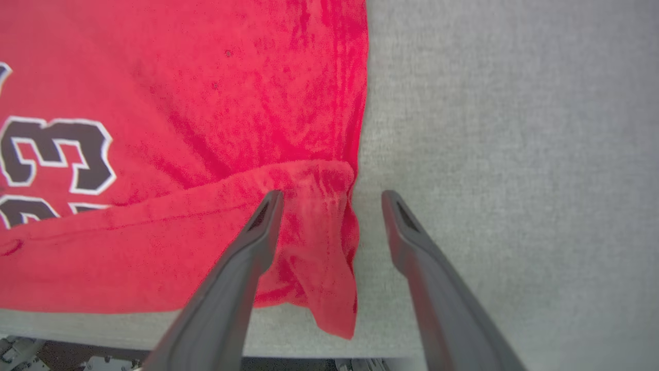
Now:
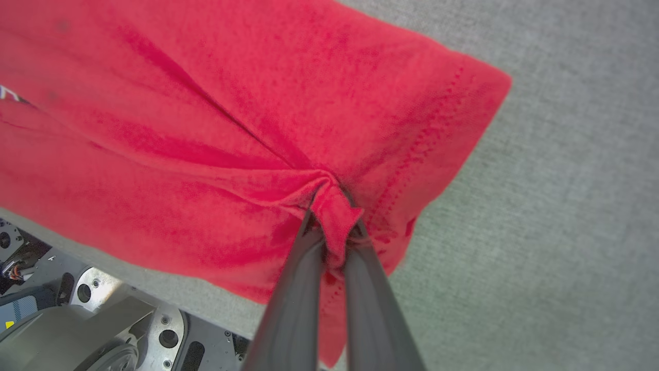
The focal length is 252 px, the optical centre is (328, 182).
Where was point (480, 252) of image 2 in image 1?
[425, 195]
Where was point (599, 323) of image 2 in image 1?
[544, 214]
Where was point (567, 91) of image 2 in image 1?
[431, 63]
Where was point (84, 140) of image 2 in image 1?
[102, 228]
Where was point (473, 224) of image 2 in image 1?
[410, 176]
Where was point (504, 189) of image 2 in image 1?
[419, 144]
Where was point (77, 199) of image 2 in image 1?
[109, 276]
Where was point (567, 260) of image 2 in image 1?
[491, 176]
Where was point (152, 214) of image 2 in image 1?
[171, 264]
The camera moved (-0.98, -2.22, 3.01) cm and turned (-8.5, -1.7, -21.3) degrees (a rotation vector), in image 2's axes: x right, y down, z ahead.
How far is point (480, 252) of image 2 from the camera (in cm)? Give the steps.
Match in image 1: (425, 195)
Lens distortion: small
With the camera's turn undone = (425, 195) rotated by (8.5, 1.7, 21.3) degrees = (428, 194)
Parallax in y = 194 - 252 = -58 px
Pixels from centre = 194 - 182 = 12 px
Depth = (focal length · move down - pixels from centre · move ahead) / parallax = (252 · (-2.22) - 12 · 3.01) / (-58) = (-559.44 - 36.12) / (-58) = -595.56 / (-58) = 10.3 cm
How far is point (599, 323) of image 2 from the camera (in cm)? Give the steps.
Match in image 1: (544, 214)
Lens distortion: too large to triangulate
Depth by eye ≈ 10.1 cm
